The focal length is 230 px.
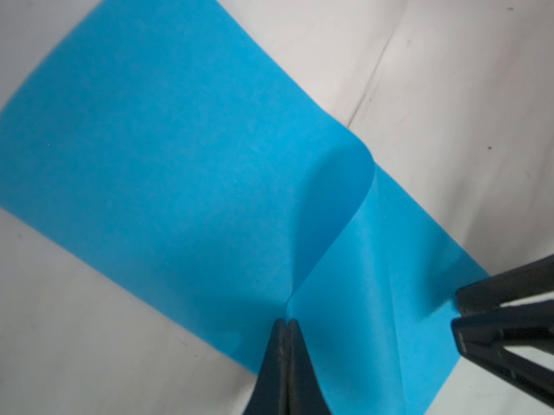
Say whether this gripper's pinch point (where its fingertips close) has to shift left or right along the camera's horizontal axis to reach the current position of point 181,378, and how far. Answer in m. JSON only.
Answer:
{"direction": "left", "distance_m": 0.040}

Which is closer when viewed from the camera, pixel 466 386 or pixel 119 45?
pixel 119 45

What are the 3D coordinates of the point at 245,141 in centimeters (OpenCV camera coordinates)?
(-1.2, -2.4, 9.1)

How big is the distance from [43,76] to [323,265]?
0.12 metres

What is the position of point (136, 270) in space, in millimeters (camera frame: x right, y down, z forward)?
(-52, 22, 89)

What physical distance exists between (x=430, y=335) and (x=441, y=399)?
0.03m

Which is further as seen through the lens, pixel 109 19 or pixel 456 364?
pixel 456 364

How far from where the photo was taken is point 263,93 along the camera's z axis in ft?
0.30

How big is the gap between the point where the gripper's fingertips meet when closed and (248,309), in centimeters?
1.8

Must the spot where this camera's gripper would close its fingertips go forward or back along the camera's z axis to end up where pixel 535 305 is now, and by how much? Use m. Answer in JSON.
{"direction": "back", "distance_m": 0.020}

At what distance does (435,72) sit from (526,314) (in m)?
0.10

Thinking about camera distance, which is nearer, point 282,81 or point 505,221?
point 282,81

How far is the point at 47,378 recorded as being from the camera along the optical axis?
0.285 feet

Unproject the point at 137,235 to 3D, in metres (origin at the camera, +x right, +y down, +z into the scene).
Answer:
(-0.051, 0.010, 0.088)

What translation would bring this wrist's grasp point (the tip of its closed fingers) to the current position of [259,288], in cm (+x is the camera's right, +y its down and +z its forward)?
(-1.0, -1.8, 0.1)

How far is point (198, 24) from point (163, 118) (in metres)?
0.04

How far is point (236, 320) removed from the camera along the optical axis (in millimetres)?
96

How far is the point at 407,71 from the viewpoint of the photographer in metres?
0.10

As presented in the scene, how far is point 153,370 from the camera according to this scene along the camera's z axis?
0.09 m

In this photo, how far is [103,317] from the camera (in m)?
0.09

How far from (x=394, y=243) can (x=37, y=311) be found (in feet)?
0.46

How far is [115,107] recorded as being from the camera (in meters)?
0.08

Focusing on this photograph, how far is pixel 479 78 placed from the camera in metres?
0.10

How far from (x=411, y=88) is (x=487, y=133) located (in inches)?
1.79

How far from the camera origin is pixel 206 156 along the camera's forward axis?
90 mm
